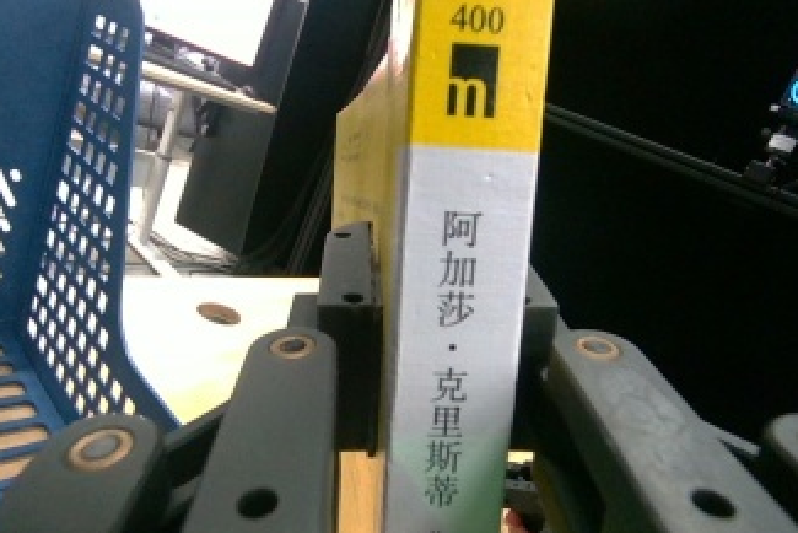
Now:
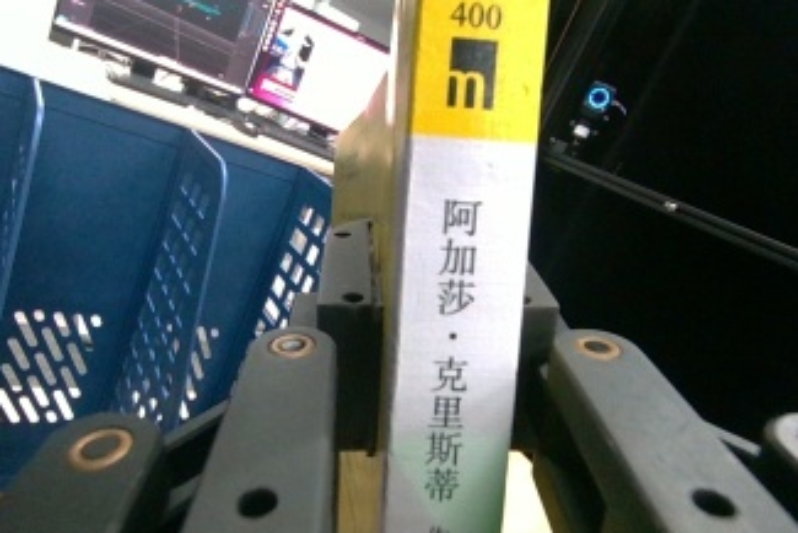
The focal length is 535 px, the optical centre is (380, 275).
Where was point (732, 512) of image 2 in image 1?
on the gripper
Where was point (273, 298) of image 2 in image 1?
[76, 127]
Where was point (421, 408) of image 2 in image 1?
moved
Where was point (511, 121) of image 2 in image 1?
moved
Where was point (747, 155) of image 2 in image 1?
[576, 46]
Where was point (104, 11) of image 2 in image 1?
out of view
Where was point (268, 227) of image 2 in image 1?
[59, 48]
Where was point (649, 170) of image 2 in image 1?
hidden
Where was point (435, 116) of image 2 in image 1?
moved
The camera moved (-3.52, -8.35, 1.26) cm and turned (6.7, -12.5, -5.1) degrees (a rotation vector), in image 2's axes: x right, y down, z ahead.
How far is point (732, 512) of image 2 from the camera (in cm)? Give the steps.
In image 1: it moves with the camera, so can't triangulate
Depth ≈ 5.0 cm
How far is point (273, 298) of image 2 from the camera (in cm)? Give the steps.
In image 1: (76, 127)
Lens distortion: small
Without the rotation = (76, 127) rotated by (-6.7, 12.5, 5.1) degrees = (230, 184)
Shift in y = 184 - 298 = -114 px
Pixels from centre = 184 - 275 = -91 px
Depth = (focal length * move down - pixels from centre * move ahead) / shift = (535 * (-8.35) - (-91) * 1.26) / (-114) = (-4467.25 - (-114.66)) / (-114) = -4352.59 / (-114) = 38.2 cm
